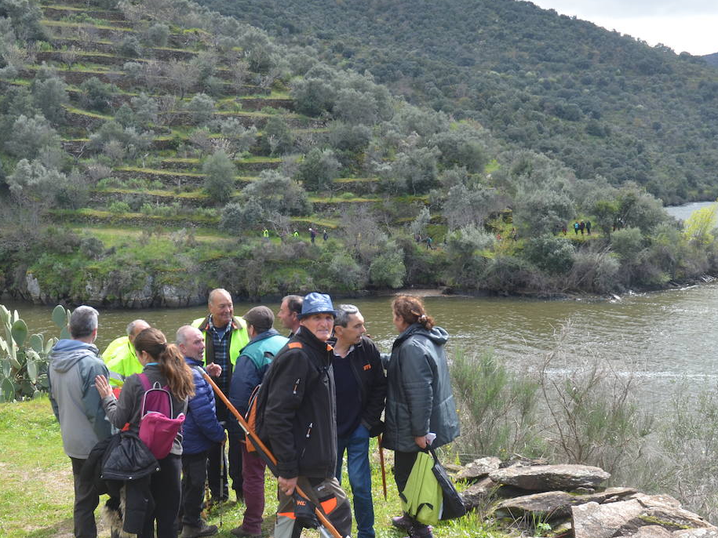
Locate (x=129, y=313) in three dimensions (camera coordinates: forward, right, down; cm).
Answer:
(3546, -1250, 243)

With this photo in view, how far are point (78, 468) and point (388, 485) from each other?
4.33 meters

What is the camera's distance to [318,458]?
4.56 metres

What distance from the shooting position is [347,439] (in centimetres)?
531

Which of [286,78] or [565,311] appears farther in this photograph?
[286,78]

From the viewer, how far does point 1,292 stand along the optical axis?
38296 millimetres

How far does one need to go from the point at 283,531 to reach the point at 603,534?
10.7 feet

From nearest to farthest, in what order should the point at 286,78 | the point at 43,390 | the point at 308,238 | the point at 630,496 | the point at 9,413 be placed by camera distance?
the point at 630,496, the point at 9,413, the point at 43,390, the point at 308,238, the point at 286,78

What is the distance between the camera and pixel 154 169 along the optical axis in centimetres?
4706

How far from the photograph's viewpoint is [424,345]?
5.36 meters

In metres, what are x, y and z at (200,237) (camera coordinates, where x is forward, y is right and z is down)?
(40.40, -9.79, -1.94)

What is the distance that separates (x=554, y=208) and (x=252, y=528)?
39407mm

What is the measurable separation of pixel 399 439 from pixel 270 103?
54978 millimetres

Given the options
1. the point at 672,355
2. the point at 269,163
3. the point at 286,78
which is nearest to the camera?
the point at 672,355

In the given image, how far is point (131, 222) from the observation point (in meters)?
41.4

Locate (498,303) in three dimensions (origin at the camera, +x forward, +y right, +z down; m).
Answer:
(37.61, 8.09, 2.04)

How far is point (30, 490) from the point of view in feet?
25.6

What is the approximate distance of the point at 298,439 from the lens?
4.57 metres

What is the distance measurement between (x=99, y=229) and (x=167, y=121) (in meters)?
15.4

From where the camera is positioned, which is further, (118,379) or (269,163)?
(269,163)

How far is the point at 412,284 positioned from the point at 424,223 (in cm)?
477

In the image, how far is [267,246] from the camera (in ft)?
127

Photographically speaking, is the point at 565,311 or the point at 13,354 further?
the point at 565,311
